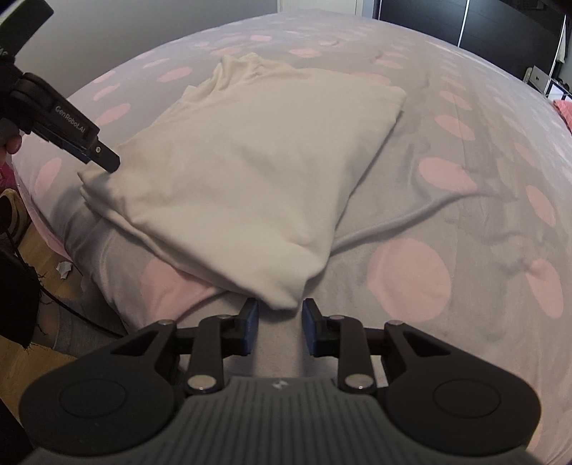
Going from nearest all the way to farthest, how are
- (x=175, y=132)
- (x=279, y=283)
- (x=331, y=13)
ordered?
(x=279, y=283) < (x=175, y=132) < (x=331, y=13)

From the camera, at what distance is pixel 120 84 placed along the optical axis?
445mm

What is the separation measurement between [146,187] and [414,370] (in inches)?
8.98

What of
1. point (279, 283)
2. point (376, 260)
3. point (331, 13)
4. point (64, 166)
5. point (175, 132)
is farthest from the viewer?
point (331, 13)

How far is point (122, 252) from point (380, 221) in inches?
8.36

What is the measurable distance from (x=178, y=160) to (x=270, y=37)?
0.622 m

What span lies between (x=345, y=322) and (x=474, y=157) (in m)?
0.318

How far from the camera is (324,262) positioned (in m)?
0.177

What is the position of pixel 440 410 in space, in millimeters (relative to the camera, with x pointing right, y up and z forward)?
(35, -37, 43)

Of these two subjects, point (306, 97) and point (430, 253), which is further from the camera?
point (306, 97)

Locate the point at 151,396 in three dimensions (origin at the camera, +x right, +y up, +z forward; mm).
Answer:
(-30, -35, 48)

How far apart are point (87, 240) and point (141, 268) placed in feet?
0.259

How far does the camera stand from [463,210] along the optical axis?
0.216m

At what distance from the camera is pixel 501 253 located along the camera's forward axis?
0.617 ft

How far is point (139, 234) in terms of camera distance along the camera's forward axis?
0.194m

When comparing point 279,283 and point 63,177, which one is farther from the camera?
point 63,177

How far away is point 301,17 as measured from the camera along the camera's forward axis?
90.5cm

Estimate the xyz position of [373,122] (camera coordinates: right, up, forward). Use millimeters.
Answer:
(102, 133, 266)

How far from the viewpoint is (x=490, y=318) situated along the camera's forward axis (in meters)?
0.156

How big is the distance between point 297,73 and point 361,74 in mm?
164

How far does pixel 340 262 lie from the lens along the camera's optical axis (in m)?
0.186

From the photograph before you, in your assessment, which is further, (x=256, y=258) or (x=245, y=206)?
(x=245, y=206)

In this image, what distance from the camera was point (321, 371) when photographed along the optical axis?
148mm
